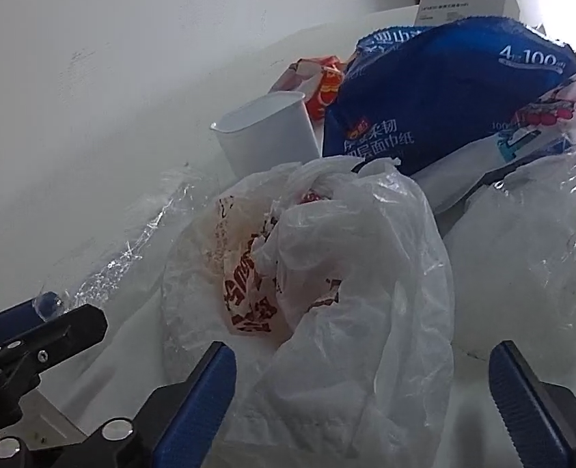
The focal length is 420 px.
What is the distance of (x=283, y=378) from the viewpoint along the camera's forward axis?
11.3 cm

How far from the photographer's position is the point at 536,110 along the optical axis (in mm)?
140

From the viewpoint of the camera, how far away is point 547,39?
0.151 meters

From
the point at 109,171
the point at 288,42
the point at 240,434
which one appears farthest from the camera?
the point at 288,42

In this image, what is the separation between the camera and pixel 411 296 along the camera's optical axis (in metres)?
0.102

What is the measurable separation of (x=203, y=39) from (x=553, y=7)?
31.73 inches

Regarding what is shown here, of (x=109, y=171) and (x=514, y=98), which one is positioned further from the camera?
(x=109, y=171)

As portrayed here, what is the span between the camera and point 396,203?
4.39 inches

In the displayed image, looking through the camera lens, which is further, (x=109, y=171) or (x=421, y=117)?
(x=109, y=171)

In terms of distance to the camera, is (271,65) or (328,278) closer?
(328,278)

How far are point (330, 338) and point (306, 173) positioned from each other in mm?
69

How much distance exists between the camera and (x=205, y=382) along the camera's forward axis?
0.098 m

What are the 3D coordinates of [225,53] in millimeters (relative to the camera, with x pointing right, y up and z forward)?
(-179, 476, 1048)

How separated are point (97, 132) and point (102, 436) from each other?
0.837 meters

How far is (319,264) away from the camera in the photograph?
12.6 cm

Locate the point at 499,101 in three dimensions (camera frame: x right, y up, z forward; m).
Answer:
(0.100, 0.065, 0.178)

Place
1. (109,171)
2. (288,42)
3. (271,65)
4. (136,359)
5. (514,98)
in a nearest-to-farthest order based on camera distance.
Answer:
(514,98)
(136,359)
(109,171)
(271,65)
(288,42)

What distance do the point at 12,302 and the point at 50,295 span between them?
0.161 m

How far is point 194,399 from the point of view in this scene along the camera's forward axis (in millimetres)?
91

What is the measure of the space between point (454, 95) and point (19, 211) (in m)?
0.727

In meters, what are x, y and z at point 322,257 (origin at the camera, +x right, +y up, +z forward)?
(0.010, -0.007, 0.125)

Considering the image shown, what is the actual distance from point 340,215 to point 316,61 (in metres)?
0.295

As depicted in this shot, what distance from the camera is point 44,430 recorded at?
676 mm
